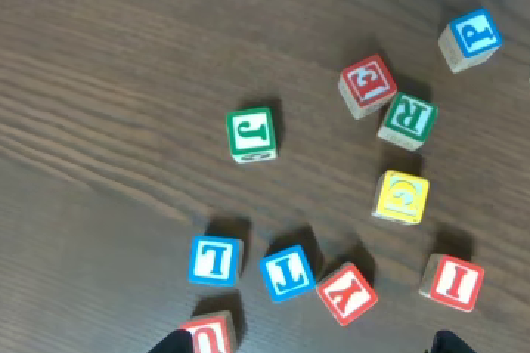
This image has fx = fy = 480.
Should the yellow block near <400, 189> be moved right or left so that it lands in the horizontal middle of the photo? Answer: left
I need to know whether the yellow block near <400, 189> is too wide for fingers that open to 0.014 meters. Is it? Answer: yes
